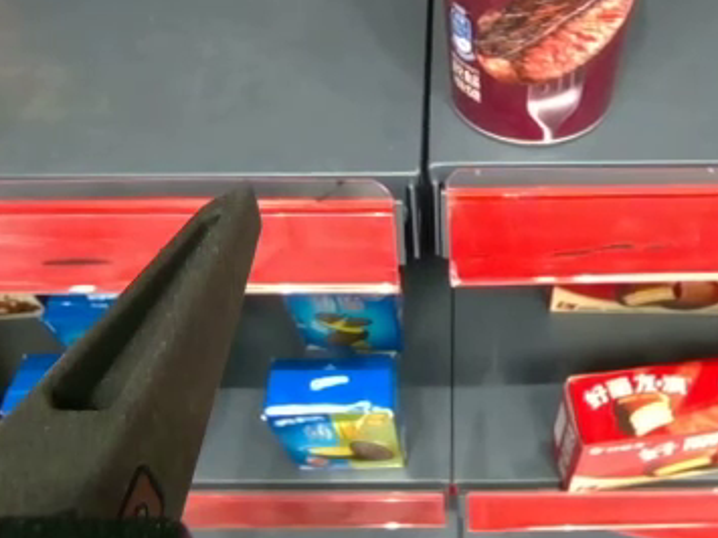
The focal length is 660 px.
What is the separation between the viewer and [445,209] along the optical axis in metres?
0.253

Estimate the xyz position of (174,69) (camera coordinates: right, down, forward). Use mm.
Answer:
(-80, -88, 305)

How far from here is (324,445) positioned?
1.950 feet

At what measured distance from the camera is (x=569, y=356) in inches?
25.71

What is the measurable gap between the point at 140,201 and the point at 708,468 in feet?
1.681

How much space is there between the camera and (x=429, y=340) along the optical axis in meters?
0.690

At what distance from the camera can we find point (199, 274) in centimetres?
10.3

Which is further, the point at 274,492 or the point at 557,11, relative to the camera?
the point at 274,492

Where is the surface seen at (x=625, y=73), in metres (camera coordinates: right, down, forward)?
(0.111, -0.082, 0.260)

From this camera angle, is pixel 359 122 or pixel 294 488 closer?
pixel 359 122

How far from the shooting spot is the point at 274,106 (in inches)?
11.19

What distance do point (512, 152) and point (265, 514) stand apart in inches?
20.49

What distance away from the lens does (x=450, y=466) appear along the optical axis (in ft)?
2.030

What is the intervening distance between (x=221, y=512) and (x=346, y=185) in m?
0.511

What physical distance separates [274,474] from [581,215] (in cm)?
49.2

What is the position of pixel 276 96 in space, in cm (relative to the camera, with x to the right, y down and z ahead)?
(-3.4, -7.4, 28.7)

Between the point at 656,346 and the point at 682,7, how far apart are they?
0.444 metres

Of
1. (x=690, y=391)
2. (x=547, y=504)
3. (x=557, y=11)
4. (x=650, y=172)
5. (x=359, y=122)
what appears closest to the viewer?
(x=557, y=11)

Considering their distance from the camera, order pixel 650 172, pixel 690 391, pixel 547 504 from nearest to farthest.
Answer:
pixel 650 172
pixel 690 391
pixel 547 504

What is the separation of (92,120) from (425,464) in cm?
44.6

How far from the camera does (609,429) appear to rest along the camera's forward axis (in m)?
0.491

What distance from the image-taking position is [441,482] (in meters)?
0.613

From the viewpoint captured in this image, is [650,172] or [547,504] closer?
[650,172]
